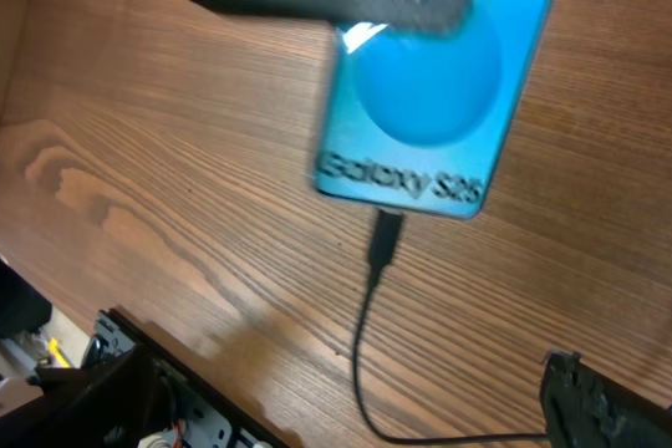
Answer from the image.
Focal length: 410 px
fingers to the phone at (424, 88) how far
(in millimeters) 95 millimeters
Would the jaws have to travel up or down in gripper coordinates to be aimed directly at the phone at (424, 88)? up
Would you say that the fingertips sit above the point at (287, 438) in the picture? yes
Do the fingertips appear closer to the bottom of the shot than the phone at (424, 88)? yes
